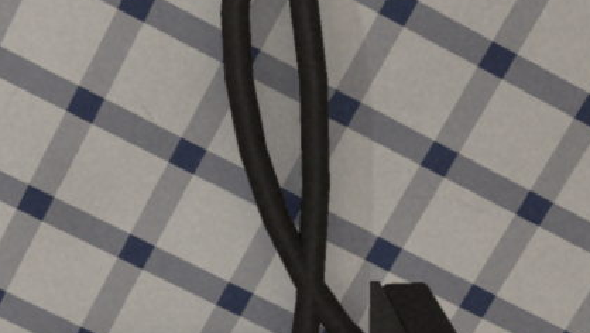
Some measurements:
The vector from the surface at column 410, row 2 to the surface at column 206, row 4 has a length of 4 centimetres.
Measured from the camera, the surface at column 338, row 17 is 19 centimetres away.
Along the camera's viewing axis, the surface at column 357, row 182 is 20 centimetres out.
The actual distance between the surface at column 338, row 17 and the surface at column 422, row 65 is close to 2 centimetres.
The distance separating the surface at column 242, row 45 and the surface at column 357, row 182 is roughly 4 centimetres.
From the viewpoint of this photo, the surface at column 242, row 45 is 18 centimetres away.
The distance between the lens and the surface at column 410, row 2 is 19 centimetres.
